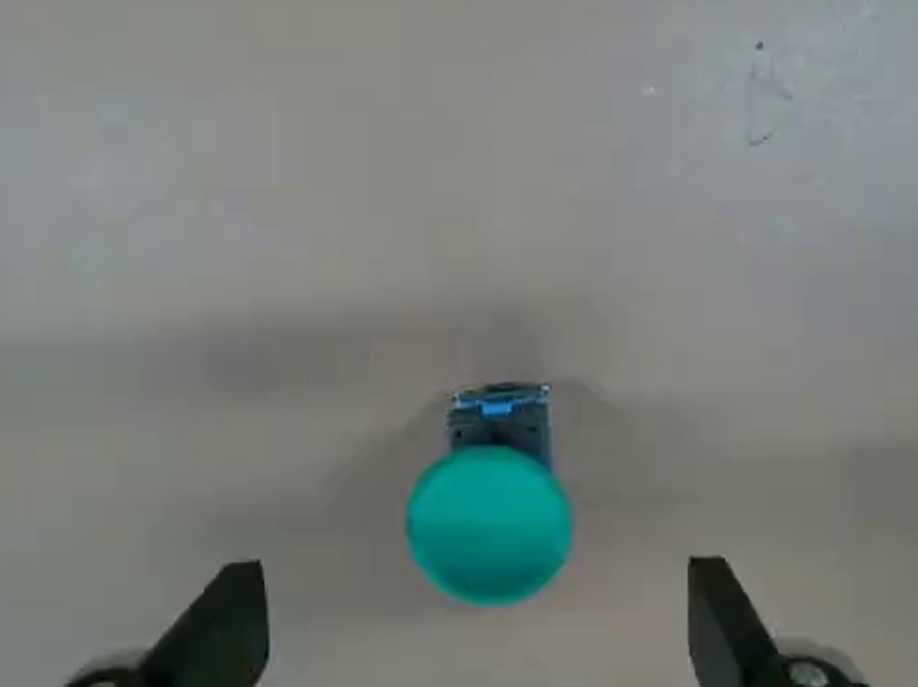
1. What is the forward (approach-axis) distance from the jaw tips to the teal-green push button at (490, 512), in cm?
1.2 cm
